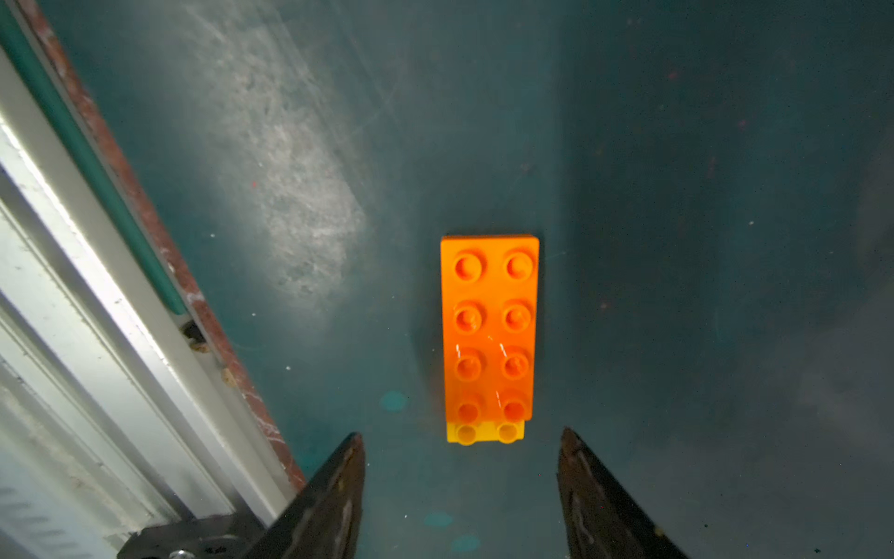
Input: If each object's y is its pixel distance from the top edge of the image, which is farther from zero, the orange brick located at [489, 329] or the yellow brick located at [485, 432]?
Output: The yellow brick.
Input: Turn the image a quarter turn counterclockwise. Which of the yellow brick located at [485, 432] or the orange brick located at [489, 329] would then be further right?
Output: The yellow brick.
